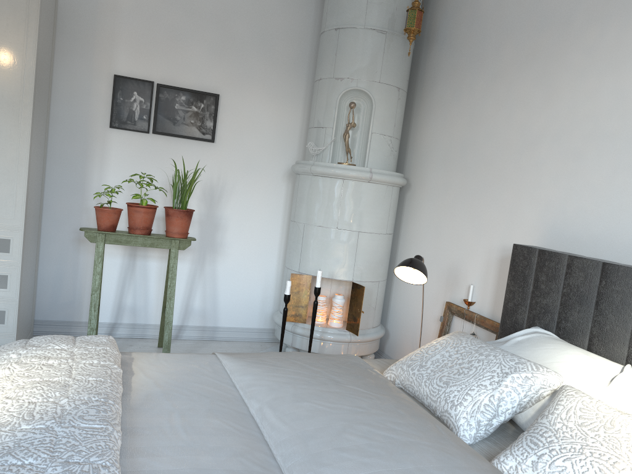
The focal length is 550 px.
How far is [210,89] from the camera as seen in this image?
12.4 feet

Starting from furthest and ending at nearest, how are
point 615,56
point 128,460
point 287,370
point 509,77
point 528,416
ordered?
point 509,77 → point 615,56 → point 287,370 → point 528,416 → point 128,460

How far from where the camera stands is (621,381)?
158cm

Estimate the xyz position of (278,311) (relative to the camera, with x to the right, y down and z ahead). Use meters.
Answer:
(-0.26, 0.45, 3.79)

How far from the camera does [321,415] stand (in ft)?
4.54

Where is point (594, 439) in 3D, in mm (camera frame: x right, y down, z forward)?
(651, 450, 1281)

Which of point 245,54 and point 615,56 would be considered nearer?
point 615,56

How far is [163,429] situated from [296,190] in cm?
245

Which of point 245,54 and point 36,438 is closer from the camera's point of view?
point 36,438

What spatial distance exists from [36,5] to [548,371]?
9.29 feet

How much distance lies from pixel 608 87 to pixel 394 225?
1.86 meters

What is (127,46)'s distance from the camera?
3561 mm

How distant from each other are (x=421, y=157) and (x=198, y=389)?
8.24ft

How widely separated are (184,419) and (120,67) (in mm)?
2871

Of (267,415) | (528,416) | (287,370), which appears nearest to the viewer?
(267,415)

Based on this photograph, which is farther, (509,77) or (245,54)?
(245,54)

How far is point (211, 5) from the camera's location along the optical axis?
3.69 meters

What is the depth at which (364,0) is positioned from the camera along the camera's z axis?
3.32 metres

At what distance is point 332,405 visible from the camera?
4.75 feet

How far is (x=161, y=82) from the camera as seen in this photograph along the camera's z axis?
366cm

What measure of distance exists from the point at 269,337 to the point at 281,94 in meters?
1.79

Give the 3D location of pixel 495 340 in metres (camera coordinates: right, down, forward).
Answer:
(0.73, 0.38, 2.22)

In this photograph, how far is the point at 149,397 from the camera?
150 centimetres
